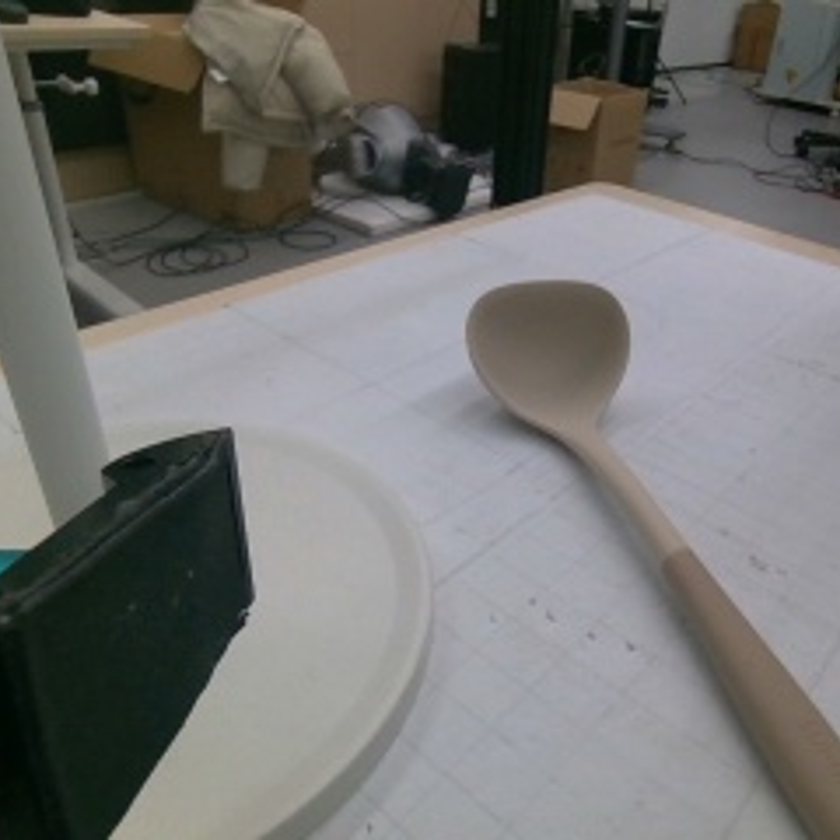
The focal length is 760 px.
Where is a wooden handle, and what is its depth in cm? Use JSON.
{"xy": [838, 803], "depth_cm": 20.9}
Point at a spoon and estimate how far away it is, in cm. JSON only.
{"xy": [544, 327], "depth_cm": 38.1}
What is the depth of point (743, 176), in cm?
338.4
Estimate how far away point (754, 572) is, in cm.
30.4
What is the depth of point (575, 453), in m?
0.353
